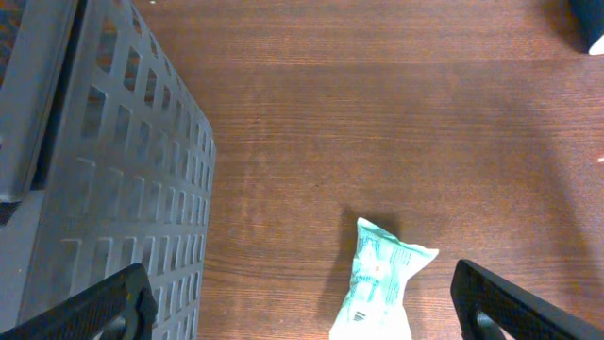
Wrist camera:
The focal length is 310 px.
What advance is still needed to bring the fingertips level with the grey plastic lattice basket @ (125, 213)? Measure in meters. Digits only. 0.075
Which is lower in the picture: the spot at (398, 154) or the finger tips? the finger tips
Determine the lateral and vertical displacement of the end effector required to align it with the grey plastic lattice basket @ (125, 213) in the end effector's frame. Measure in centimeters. left 10.2 / down 2.7
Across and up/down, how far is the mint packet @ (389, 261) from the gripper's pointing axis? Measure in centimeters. right 8.7 / down 14.5
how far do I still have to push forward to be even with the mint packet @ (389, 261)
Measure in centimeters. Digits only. 16.6
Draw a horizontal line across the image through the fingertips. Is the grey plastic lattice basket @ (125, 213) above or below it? above
